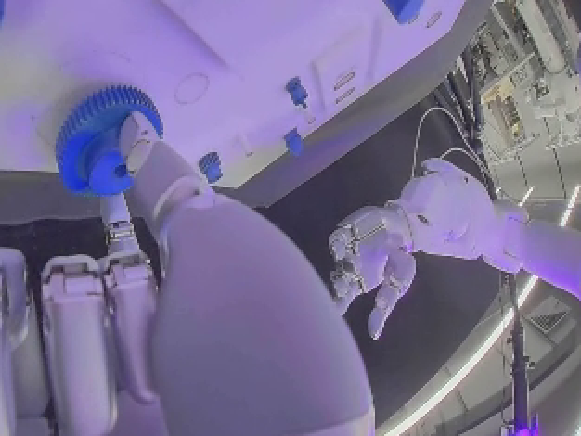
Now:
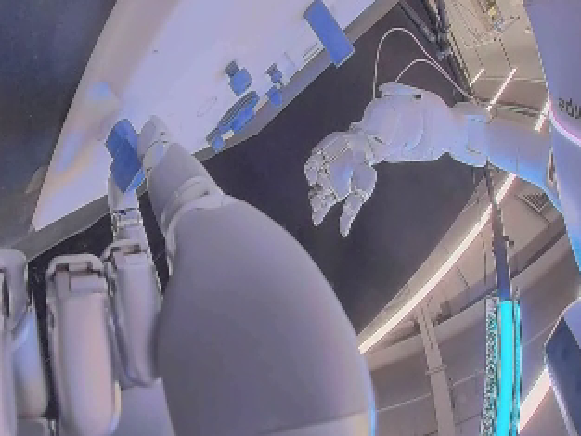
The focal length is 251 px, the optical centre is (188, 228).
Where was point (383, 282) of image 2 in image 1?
[382, 397]
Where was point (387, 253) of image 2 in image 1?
[390, 366]
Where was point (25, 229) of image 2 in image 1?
out of view
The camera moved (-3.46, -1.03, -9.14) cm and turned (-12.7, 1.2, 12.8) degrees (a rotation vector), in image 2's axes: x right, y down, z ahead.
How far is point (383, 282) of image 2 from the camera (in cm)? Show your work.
In image 1: (382, 397)
Lens distortion: too large to triangulate
Depth ≈ 115.9 cm
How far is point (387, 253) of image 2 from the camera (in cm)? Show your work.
In image 1: (390, 366)
Lens distortion: too large to triangulate
Depth ≈ 112.0 cm
